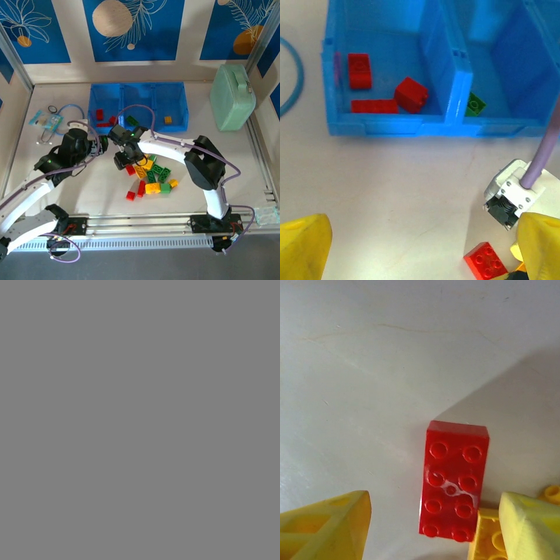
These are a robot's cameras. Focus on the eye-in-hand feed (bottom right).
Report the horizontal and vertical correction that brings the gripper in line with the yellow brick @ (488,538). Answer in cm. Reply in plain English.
Correction is 2.9 cm to the right and 4.0 cm down.
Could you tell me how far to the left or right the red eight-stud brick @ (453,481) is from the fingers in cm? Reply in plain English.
Close to 0.9 cm to the right.
